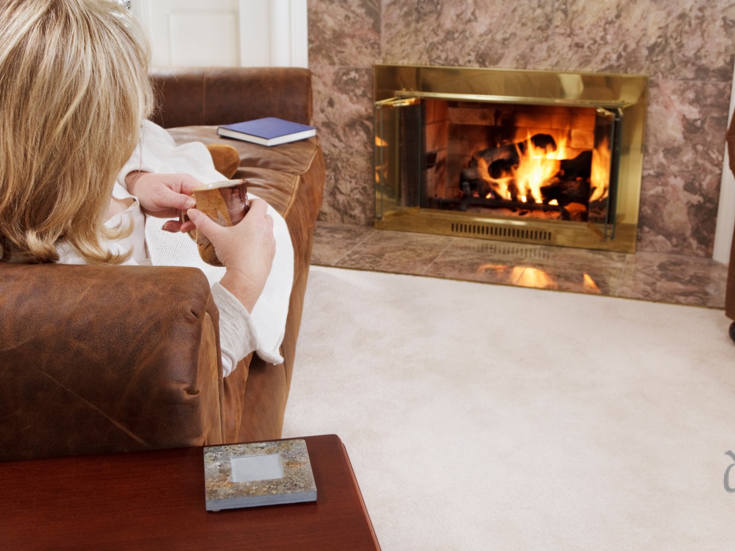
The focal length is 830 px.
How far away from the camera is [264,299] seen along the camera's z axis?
1.38 metres

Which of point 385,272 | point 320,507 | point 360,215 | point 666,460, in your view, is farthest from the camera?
point 360,215

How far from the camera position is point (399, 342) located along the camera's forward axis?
227cm

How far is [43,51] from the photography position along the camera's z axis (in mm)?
828

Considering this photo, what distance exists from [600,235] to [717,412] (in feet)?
4.27

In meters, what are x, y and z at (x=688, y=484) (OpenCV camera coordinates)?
(0.62, 0.40, 1.62)

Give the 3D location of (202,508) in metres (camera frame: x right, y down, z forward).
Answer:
(-0.14, 0.19, 0.70)

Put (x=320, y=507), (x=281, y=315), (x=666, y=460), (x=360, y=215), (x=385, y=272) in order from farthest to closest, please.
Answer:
(x=360, y=215), (x=385, y=272), (x=666, y=460), (x=281, y=315), (x=320, y=507)

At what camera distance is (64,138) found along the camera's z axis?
0.84 metres

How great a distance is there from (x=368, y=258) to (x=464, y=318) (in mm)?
672

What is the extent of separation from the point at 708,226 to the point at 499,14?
1075mm

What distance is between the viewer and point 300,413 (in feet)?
6.15

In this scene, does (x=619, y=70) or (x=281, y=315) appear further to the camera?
(x=619, y=70)

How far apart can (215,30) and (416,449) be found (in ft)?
7.34

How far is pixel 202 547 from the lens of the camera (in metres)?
0.65

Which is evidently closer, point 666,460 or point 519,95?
point 666,460

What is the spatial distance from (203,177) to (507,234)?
66.2 inches

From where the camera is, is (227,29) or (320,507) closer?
(320,507)

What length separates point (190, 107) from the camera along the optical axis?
2.72 meters

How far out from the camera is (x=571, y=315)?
2472 millimetres

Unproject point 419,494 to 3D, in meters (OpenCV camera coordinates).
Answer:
(0.10, 0.41, 1.58)

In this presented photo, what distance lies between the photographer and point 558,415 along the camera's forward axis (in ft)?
6.17

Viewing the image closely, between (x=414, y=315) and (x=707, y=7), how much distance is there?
146 cm
